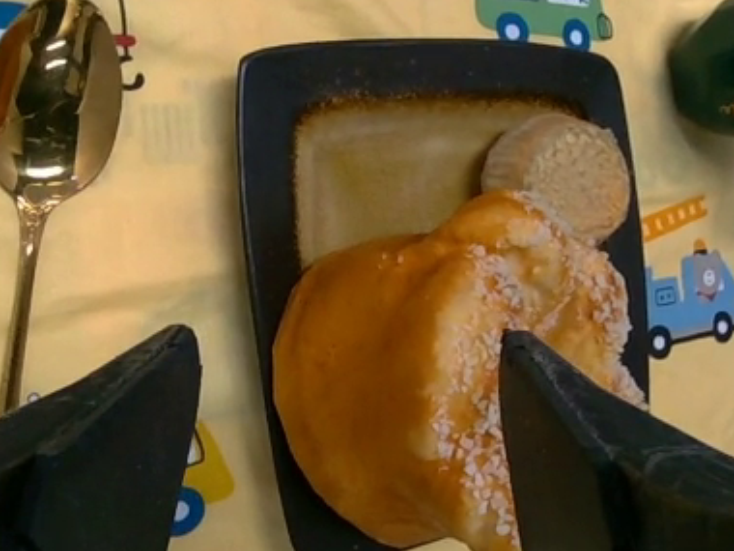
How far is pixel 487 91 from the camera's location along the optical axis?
32.1cm

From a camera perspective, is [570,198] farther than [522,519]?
Yes

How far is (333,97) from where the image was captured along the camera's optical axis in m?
0.283

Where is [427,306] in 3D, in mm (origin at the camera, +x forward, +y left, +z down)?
(220, -18, 9)

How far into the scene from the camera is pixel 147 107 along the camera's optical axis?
0.269 metres

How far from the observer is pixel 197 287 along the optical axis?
0.916ft

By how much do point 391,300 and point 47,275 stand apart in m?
0.116

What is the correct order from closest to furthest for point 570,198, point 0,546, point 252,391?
point 0,546
point 252,391
point 570,198

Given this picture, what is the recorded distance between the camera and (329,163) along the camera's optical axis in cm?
29.8

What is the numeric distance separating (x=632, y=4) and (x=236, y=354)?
11.00 inches

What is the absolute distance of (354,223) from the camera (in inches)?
12.03

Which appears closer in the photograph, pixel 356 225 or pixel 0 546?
pixel 0 546

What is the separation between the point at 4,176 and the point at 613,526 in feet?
0.727

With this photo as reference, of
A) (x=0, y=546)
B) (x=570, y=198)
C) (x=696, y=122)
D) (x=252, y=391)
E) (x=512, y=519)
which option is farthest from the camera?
(x=696, y=122)

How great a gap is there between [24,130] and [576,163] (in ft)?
0.690

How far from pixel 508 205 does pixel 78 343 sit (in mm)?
151

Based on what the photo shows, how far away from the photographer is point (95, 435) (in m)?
0.095

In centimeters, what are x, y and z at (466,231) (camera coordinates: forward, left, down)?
(23.8, -3.1, -1.4)

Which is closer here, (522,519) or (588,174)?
(522,519)

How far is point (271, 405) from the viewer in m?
0.269

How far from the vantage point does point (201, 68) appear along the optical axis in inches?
10.96

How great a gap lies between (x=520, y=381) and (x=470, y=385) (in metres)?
0.088

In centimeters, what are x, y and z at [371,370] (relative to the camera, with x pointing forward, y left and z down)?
(23.1, -0.2, 2.9)
